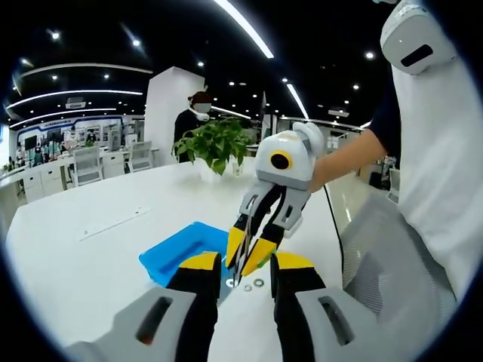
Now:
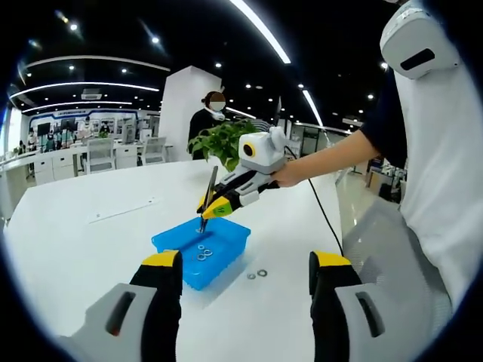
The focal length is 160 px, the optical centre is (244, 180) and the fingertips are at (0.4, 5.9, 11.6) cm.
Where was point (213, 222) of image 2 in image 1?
[202, 231]
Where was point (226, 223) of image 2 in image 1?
[215, 232]
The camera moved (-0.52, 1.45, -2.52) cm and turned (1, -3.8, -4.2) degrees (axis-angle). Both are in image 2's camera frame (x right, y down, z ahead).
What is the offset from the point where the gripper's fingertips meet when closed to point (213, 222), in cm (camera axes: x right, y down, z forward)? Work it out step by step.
Same point in image 1: (202, 231)
Lens distortion: small
Without the rotation = (202, 231) rotated by (-1, 3.8, 4.2) degrees = (209, 230)
Shift in y = 230 - 222 = 8 px, too small to triangulate
Depth ≈ 36.6 cm
Right of the camera ≈ -7.2 cm
Down from the camera ≈ 10.0 cm
Offset = (right, down, depth) - fingertips = (-7.2, 10.0, 36.6) - (0.4, 5.9, 11.6) = (-7.6, 4.1, 25.0) cm
Between the fingers? no
